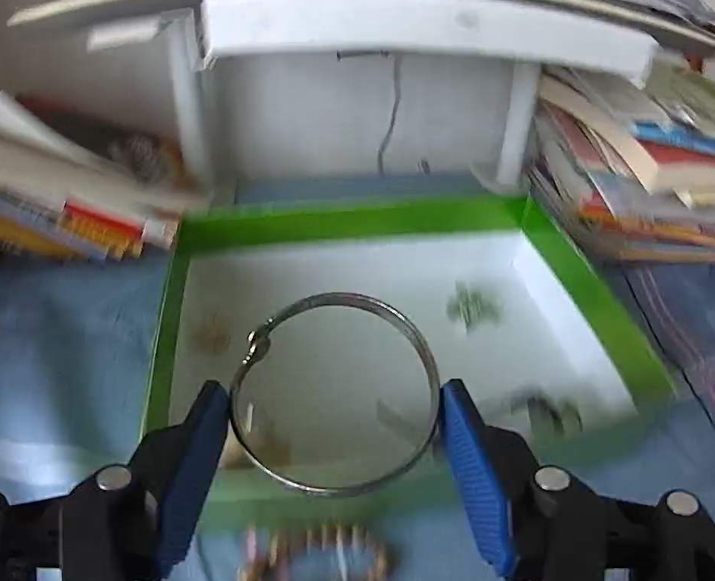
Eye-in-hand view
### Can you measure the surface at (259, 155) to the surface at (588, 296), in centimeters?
38.4

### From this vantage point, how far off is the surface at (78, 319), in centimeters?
32.9

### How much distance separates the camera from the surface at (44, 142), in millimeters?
286

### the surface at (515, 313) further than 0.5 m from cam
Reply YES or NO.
NO

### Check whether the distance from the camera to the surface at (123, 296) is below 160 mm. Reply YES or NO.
NO

